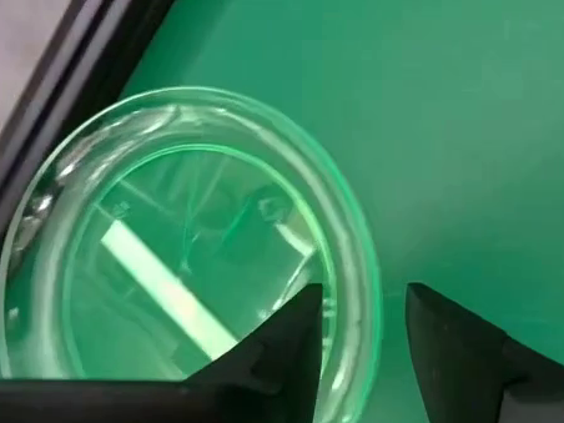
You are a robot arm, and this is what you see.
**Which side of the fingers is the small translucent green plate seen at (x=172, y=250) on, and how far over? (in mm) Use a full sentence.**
The lateral move that lines the hand up with the small translucent green plate seen at (x=172, y=250) is 69 millimeters left.

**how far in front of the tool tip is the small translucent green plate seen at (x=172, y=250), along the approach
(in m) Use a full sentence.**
In the gripper's forward direction, the gap from the tips to the small translucent green plate seen at (x=172, y=250) measures 0.05 meters.

